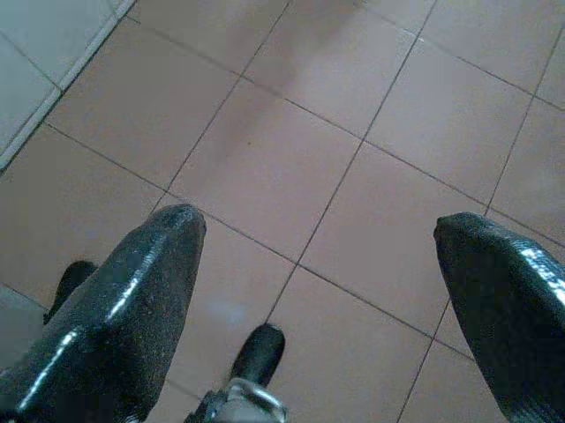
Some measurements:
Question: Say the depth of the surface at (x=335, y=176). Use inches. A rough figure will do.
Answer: about 29 inches

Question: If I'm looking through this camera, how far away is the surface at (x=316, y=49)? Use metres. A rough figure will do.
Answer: about 0.80 metres

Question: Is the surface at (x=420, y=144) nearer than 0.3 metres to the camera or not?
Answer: no

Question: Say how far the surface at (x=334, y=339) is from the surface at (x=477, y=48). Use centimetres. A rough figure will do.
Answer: about 75 centimetres

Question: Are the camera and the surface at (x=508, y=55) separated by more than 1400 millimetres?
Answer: no

